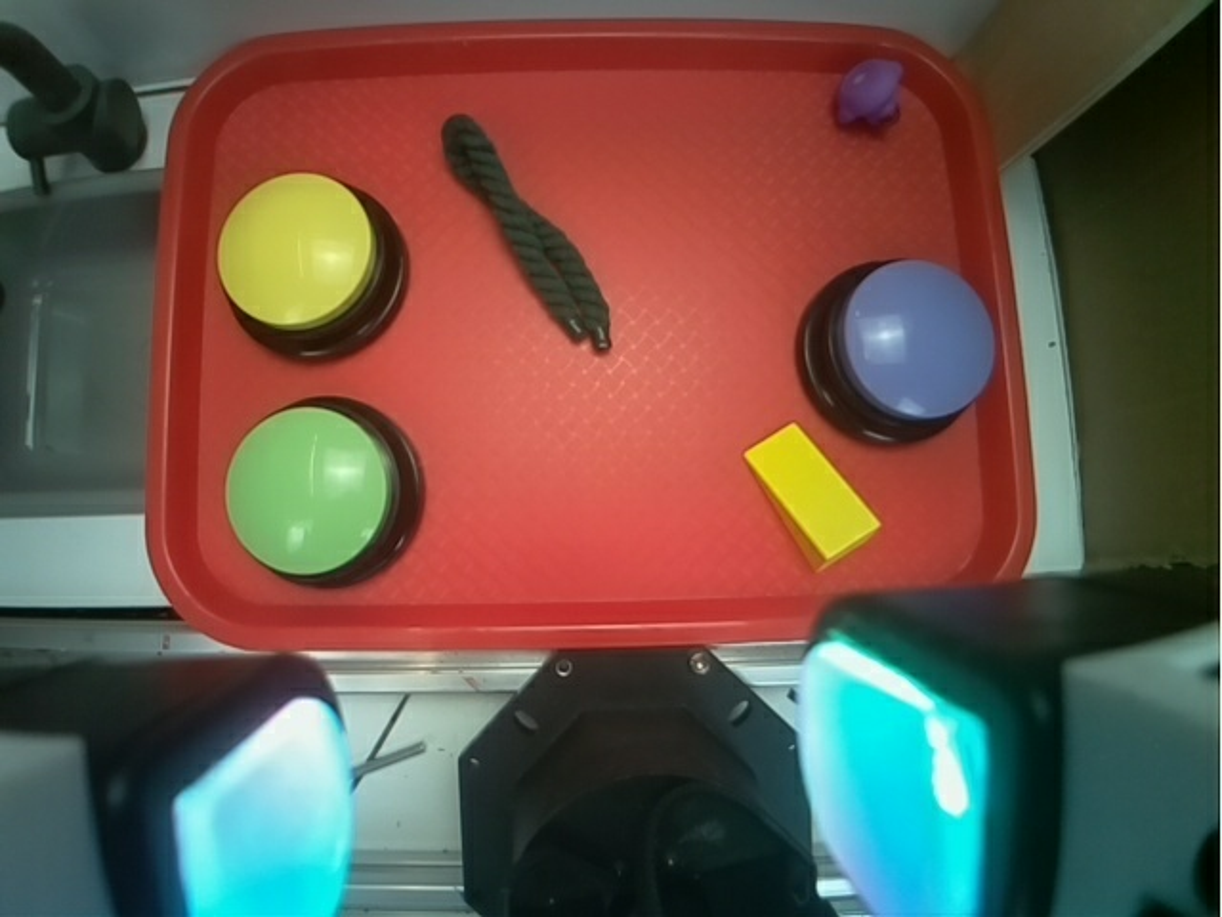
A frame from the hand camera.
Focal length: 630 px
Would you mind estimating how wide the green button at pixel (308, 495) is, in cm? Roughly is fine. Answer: 7 cm.
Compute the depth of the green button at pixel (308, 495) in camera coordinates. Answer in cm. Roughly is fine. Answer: 26 cm.
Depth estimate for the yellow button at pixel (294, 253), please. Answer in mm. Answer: 267 mm.
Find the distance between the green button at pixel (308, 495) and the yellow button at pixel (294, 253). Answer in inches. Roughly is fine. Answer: 4 in.
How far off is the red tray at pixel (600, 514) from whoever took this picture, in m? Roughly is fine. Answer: 0.29 m.
